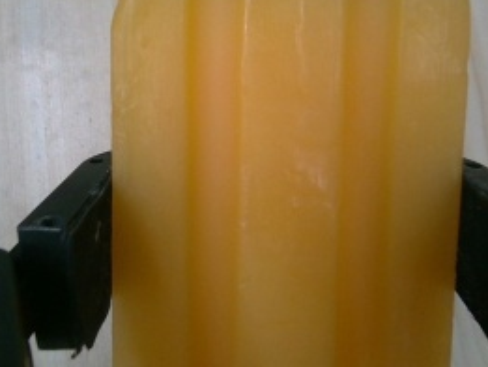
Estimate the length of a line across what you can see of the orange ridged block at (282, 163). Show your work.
Physical size ≈ 6.7 cm
Edge pixels: (113, 163), (460, 163)
Size in the image = 460 - 113 = 347 px
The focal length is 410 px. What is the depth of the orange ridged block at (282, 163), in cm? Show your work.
Depth = focal length · physical size / size in the image = 410 · 6.7 / 347 = 7.9 cm
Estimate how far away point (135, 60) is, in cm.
7.5
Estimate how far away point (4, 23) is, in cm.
20.8
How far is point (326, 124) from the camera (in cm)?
7.3
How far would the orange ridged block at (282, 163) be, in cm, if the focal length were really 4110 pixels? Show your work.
Depth = focal length · physical size / size in the image = 4110 · 6.7 / 347 = 79.4 cm
